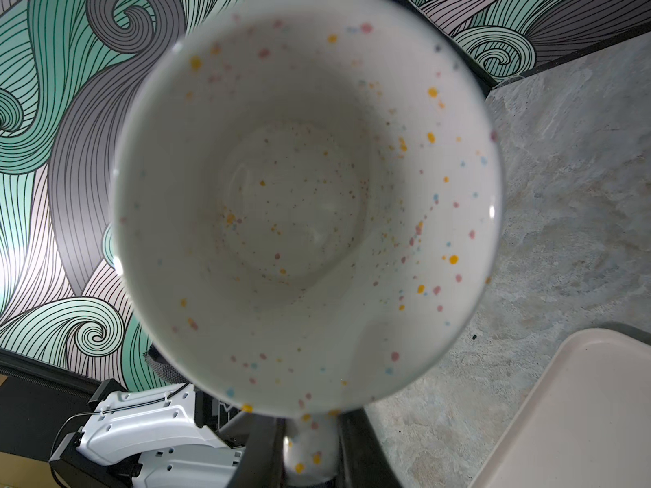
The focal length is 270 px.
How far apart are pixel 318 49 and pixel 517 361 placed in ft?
1.338

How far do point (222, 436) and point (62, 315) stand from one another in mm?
547

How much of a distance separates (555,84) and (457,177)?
1.961 ft

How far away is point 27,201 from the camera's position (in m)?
0.526

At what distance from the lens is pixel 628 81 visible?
37.9cm

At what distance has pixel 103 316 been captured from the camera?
1.985 ft

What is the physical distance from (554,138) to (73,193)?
2.886ft

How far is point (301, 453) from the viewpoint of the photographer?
70mm

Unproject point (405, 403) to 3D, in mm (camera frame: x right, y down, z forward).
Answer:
(128, 244, 462)

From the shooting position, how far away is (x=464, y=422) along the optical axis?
0.367 metres

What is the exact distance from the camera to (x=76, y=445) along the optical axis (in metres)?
0.316

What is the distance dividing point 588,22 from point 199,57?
66.0 cm

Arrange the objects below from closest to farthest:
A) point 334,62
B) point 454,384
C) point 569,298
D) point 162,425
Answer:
point 334,62 → point 162,425 → point 569,298 → point 454,384

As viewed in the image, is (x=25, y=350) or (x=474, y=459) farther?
(x=25, y=350)

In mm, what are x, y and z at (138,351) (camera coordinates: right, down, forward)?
(-450, 242, 640)

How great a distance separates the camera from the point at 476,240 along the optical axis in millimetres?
66

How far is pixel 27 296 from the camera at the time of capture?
1.840 ft

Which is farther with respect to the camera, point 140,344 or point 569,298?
point 140,344

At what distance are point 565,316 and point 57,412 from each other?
104.7cm

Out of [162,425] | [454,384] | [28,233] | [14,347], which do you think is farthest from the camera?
[14,347]

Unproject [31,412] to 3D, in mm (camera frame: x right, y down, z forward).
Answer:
(-715, 382, 635)

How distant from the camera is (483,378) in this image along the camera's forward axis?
372 mm

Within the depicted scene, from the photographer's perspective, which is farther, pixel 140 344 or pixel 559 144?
pixel 140 344
